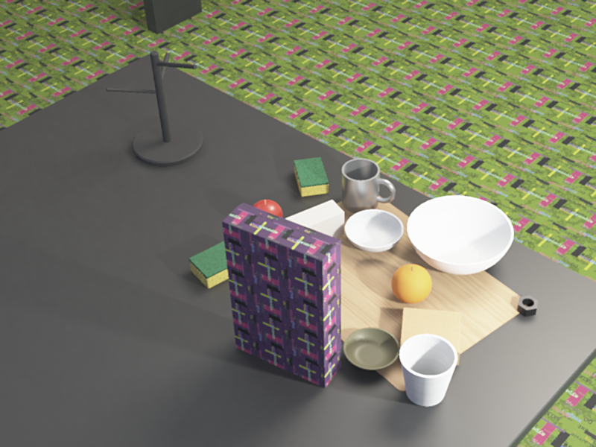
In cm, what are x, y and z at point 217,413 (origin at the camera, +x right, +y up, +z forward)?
(-12.6, -29.8, 146.0)

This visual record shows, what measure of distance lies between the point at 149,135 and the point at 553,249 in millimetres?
1584

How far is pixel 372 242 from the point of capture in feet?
5.711

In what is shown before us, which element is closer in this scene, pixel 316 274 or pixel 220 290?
pixel 316 274

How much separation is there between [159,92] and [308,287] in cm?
71.8

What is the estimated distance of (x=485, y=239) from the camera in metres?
1.721

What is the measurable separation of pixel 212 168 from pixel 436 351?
692mm

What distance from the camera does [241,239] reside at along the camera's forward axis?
1.380m

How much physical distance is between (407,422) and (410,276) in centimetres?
26.4

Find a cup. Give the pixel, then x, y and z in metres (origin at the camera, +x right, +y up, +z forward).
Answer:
(429,363), at (0.209, -0.222, 1.481)

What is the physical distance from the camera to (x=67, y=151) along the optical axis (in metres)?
2.000

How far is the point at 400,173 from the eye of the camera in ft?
11.124

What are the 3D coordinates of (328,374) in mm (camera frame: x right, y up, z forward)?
(48, -239, 1482)

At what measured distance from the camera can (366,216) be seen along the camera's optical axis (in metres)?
1.771

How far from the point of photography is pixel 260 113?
2.086 metres

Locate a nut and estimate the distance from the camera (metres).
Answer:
(529,302), 1.607 metres

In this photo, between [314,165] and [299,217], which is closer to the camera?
[299,217]

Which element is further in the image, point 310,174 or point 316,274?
point 310,174

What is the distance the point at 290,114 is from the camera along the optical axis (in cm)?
369.9
